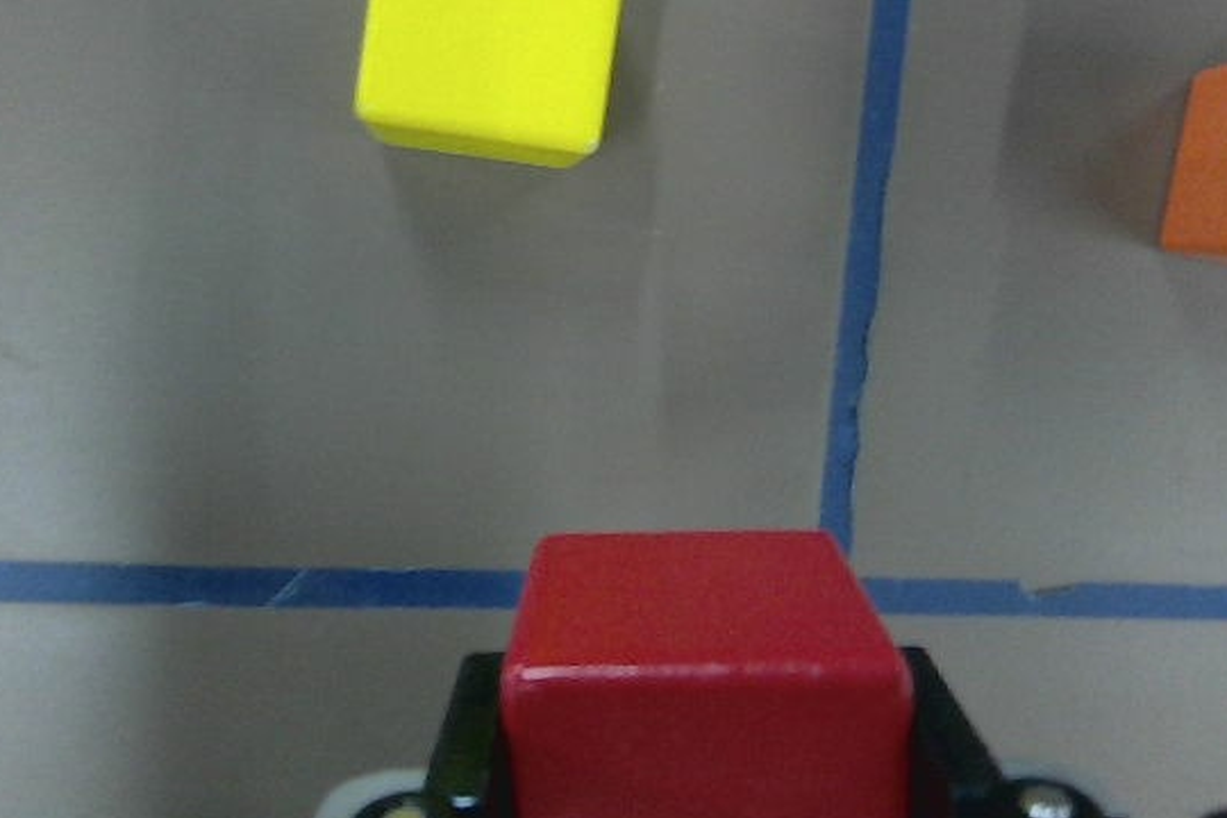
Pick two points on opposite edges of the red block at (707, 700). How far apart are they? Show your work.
Real size: about 5.1 cm
Edges: (501, 700), (912, 700)
Size in the image = 912 - 501 = 411 px
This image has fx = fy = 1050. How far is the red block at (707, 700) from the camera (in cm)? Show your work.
Depth = focal length * real size / size in the image = 1050 * 5.1 / 411 = 13.0 cm
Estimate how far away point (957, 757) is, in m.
0.120
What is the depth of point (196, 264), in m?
0.253
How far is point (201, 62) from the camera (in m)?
0.250
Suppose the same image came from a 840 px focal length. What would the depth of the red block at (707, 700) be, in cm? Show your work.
Depth = focal length * real size / size in the image = 840 * 5.1 / 411 = 10.4 cm
